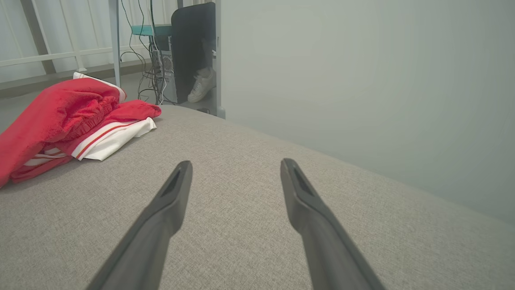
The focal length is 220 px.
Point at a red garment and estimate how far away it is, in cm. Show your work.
Location: (75, 107)
Opposite edges: (39, 95), (71, 158)
Apparent size = √((71 - 39)² + (158 - 95)²) = 71 px
Real size ≈ 9.9 cm
Distance from the camera = focal length · real size / apparent size = 220 · 9.9 / 71 = 30.7 cm
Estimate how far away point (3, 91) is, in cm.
142.0
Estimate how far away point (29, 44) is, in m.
1.488
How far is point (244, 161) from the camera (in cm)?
34.2
